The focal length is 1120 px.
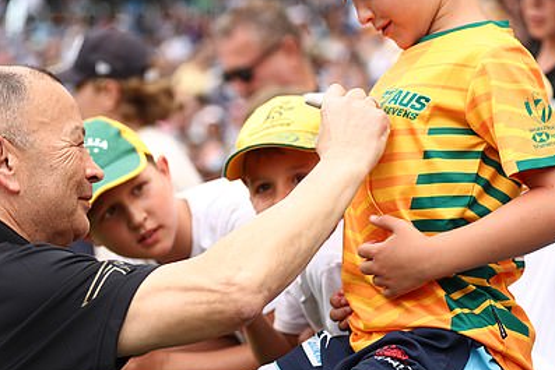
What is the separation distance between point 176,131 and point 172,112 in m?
7.96

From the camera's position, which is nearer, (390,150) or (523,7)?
(390,150)

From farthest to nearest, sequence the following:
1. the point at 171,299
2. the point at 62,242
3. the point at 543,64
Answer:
the point at 543,64 → the point at 62,242 → the point at 171,299

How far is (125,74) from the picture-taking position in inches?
168

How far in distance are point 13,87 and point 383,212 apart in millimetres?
764

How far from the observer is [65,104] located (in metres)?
2.24

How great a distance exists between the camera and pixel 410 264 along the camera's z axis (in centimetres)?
197

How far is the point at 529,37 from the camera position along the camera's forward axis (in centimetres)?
401

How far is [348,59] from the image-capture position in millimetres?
14672

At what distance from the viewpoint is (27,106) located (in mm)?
2179

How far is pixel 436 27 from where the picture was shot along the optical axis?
220 centimetres

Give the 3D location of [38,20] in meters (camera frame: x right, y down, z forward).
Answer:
(-6.38, -4.40, 29.62)

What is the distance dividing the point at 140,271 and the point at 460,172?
1.99 ft

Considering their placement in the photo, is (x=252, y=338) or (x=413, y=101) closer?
(x=413, y=101)

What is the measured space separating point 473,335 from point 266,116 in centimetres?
76

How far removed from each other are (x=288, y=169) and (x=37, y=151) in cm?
60

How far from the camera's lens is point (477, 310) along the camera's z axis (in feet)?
6.72

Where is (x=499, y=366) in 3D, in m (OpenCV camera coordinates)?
(0.40, 0.32, 2.02)

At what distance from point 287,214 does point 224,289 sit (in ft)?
0.57

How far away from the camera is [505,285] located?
2.15 m

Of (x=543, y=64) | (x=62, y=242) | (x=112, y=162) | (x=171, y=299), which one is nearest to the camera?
(x=171, y=299)

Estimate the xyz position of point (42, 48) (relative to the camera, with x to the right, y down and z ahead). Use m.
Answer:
(-5.60, -3.26, 26.50)

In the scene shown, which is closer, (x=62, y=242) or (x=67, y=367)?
(x=67, y=367)
